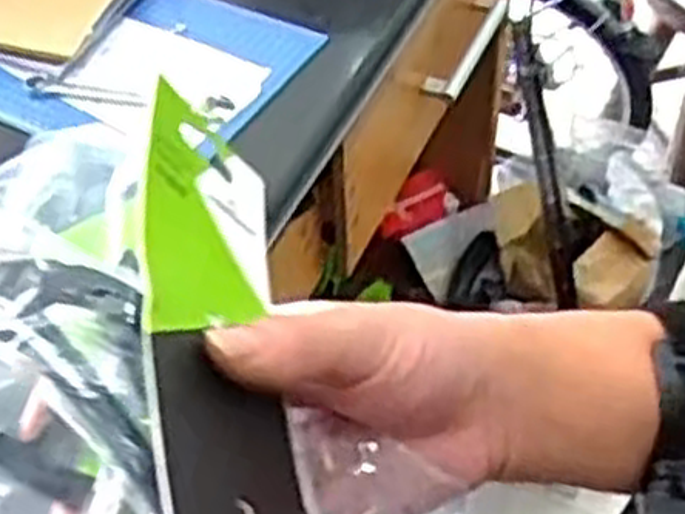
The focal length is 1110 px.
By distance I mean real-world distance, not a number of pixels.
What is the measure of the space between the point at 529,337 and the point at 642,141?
5.129 ft

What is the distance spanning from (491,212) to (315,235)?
2.267 ft

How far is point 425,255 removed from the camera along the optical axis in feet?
5.465

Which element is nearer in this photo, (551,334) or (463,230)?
(551,334)

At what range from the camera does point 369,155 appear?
1.520 metres

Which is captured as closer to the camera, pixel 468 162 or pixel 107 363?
pixel 107 363

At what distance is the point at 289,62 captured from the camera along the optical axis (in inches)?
36.11

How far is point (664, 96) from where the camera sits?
7.636ft

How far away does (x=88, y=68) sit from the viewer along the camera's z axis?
904mm

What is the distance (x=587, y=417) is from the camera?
0.386m

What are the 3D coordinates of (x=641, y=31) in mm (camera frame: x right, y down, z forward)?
(489, -368, 1795)

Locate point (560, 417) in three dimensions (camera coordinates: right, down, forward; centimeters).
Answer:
(7.4, 5.4, 38.6)

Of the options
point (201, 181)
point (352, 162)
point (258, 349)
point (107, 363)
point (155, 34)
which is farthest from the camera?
point (352, 162)

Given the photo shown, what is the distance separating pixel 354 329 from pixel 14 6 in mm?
855

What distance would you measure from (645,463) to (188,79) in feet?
2.041

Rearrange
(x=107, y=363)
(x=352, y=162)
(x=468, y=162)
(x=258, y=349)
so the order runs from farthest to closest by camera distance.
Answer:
(x=468, y=162) → (x=352, y=162) → (x=258, y=349) → (x=107, y=363)

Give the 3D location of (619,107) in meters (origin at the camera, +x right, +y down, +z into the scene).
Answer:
(0.480, -0.259, 1.914)

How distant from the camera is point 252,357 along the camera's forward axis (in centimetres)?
31.5

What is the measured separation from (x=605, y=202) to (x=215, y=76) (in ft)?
3.254

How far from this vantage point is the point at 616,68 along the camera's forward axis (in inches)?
72.18

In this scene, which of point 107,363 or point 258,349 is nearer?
point 107,363

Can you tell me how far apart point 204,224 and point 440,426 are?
0.102 m

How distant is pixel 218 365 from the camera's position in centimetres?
31.1
